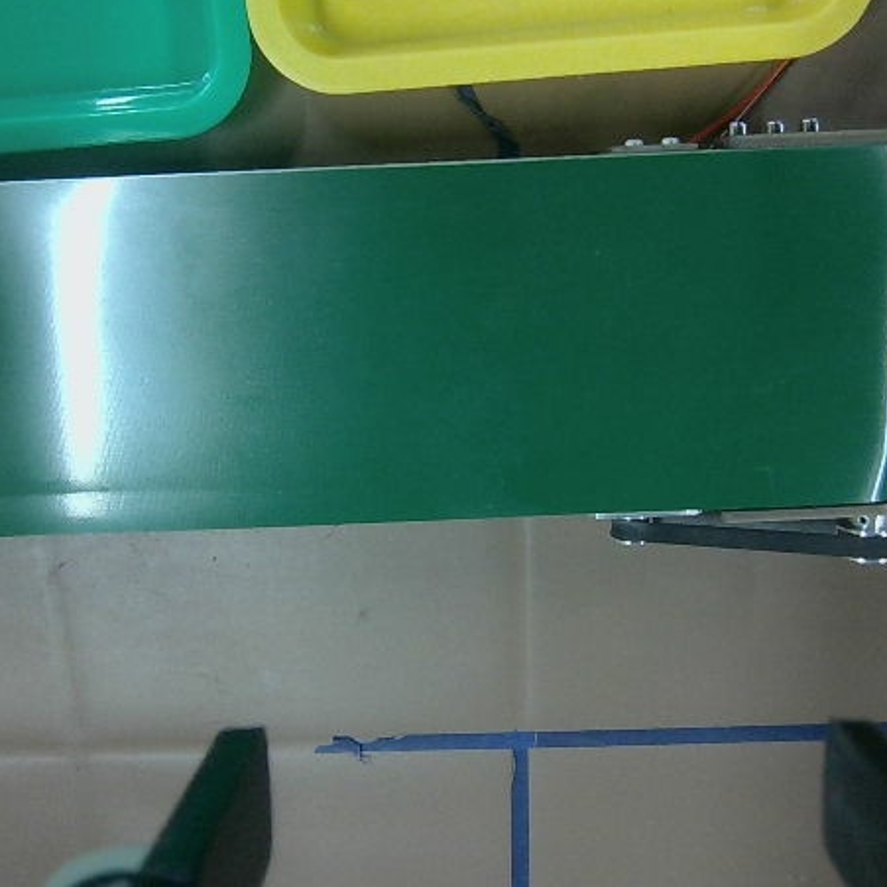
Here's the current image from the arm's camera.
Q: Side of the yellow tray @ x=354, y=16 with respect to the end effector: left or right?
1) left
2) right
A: 1) left
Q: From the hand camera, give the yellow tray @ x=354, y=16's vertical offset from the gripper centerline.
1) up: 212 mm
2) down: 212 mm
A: 1) up: 212 mm
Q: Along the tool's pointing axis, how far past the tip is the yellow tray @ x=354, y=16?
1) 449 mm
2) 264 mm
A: 2) 264 mm
